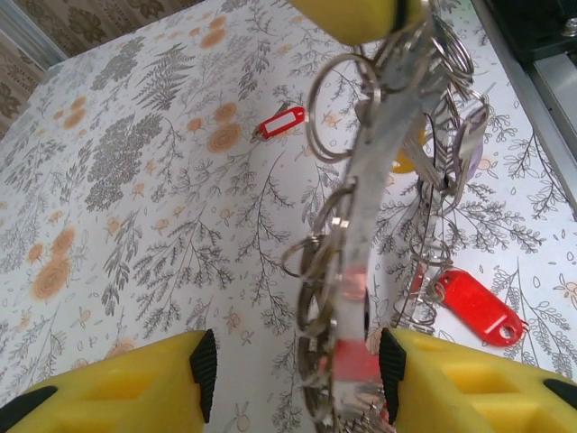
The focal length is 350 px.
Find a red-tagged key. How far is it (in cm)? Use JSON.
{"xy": [488, 316], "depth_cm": 18.6}
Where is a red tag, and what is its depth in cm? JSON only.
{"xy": [287, 119], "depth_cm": 33.3}
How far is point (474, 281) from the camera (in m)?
0.197
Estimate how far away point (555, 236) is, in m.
0.199
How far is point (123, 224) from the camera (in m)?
0.347
